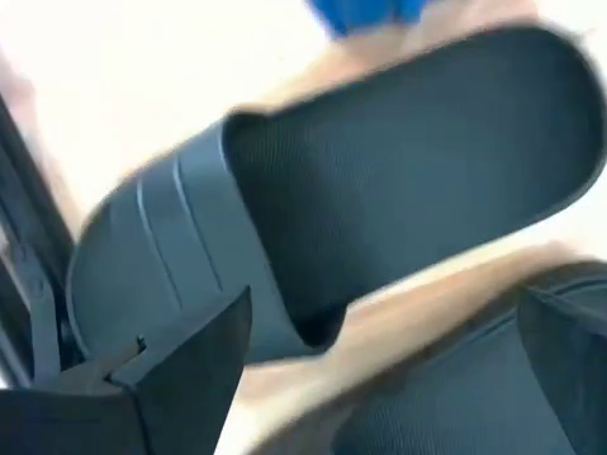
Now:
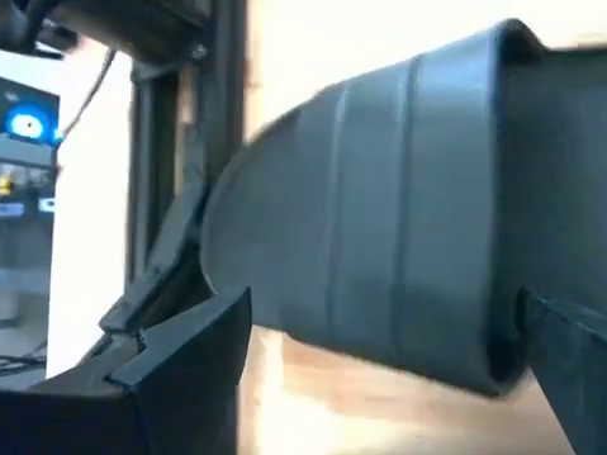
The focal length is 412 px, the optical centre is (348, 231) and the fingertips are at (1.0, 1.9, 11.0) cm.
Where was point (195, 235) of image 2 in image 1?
[65, 334]
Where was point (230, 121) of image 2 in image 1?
[49, 229]
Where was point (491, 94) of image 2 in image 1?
[227, 162]
